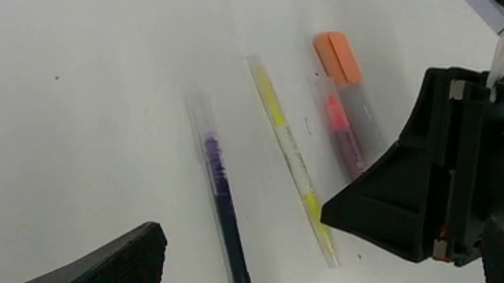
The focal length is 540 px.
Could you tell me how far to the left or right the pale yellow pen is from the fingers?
1.9 cm to the left.
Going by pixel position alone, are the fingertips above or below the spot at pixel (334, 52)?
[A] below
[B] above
A
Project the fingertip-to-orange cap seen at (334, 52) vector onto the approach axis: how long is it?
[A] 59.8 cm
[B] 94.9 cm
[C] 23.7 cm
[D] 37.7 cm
C
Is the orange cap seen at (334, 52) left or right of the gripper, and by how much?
0.9 cm to the right.
